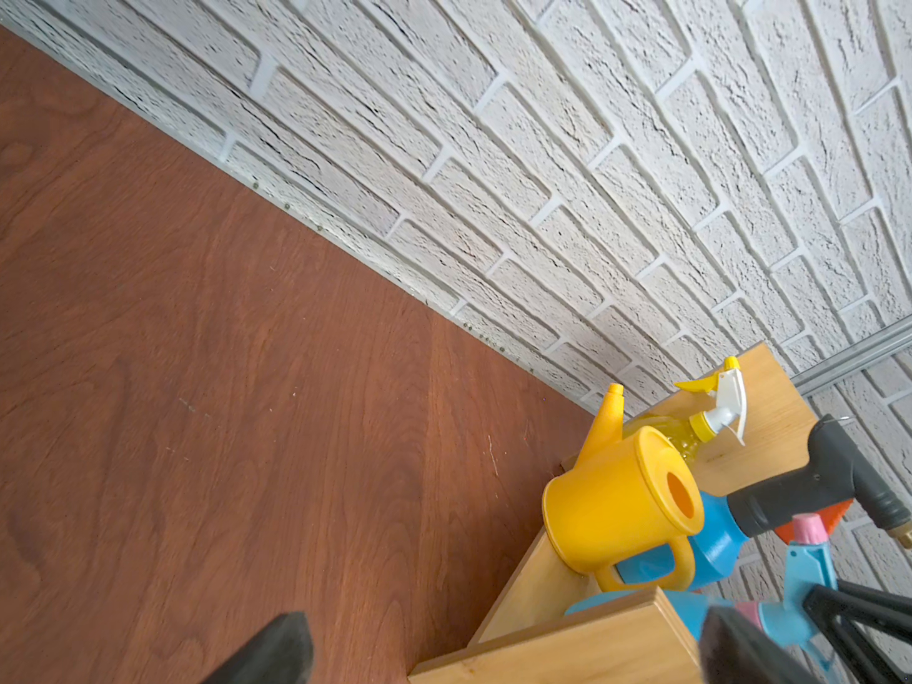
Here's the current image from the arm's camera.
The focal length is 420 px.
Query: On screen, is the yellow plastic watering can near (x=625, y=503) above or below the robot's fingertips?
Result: Above
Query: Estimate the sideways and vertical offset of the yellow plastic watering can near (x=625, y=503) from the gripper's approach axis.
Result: 9.9 cm to the right, 15.7 cm down
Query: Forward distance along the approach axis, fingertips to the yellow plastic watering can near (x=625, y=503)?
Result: Approximately 21.5 cm
